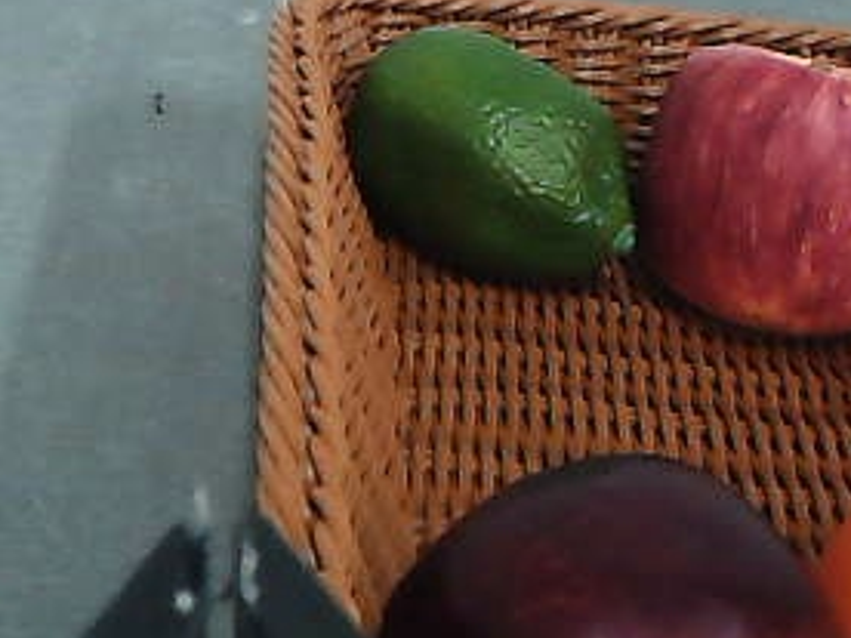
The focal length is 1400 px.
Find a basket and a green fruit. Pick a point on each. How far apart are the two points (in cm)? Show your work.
Basket: at (417, 389), depth ≈ 33.2 cm
Green fruit: at (485, 158), depth ≈ 35.1 cm
Offset across the image ≈ 5.9 cm
Depth offset = 35.1 − 33.2 = 1.9 cm
Distance = √(offset across the image² + depth offset²) = √(5.9² + 1.9²) = 6.2 cm
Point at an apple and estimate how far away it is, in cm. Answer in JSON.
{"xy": [615, 630], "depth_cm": 19.7}
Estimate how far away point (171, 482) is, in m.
0.313
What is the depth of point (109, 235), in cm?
40.0
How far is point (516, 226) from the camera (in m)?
0.352
